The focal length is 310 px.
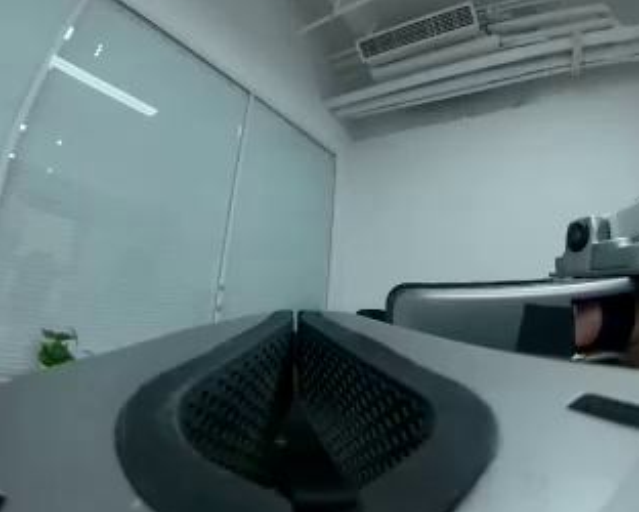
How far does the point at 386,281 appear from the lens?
2368 millimetres

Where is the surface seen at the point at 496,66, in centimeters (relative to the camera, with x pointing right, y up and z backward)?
(128.0, 122.2, -172.4)

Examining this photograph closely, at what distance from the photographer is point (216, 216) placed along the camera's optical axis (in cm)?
156.6

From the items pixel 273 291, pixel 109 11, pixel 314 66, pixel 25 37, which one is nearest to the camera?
pixel 25 37

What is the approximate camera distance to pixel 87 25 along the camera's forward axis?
83.7 cm

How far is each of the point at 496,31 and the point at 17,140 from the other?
9.283 feet

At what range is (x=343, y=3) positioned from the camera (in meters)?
1.842

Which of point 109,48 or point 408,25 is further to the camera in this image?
point 408,25

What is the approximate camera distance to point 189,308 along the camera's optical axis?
4.799 ft

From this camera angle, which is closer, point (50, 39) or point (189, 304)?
point (50, 39)

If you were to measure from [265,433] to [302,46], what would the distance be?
2.705m

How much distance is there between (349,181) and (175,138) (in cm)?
167.5

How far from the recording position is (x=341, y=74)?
2.657 m

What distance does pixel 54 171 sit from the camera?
0.883 m

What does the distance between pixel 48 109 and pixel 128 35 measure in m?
0.537

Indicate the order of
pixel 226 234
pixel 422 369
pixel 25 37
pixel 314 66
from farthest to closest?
pixel 314 66 → pixel 226 234 → pixel 25 37 → pixel 422 369

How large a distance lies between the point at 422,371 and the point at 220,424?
0.170 ft

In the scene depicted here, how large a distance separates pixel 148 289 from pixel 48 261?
444 mm

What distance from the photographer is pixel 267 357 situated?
99mm

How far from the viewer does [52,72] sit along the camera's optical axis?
2.571ft

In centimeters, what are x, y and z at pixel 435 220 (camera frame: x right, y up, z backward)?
(87.3, 24.2, -228.5)

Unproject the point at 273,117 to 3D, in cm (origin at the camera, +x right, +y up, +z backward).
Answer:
(-30.7, 92.3, -191.1)

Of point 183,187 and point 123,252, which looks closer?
point 123,252
